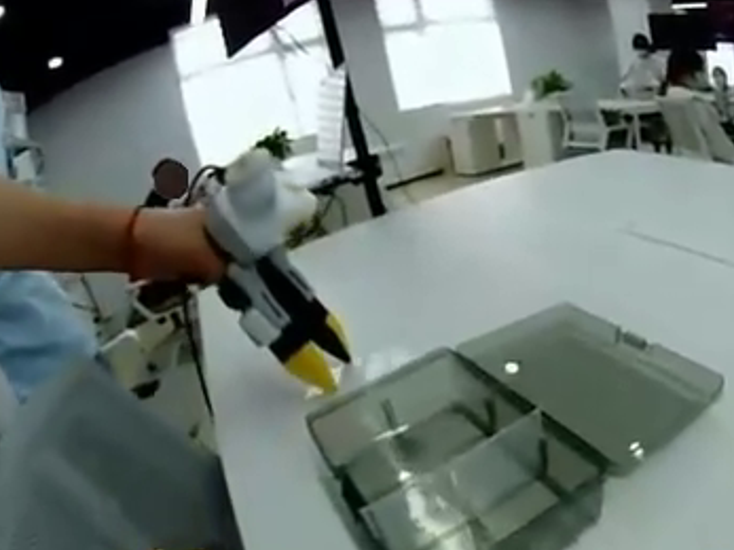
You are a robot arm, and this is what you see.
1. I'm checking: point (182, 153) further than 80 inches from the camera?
Yes
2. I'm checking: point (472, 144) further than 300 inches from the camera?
No
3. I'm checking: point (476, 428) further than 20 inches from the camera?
No
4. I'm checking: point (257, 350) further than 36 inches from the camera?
No
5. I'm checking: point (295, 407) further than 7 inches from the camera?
Yes
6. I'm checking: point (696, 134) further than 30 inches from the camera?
Yes
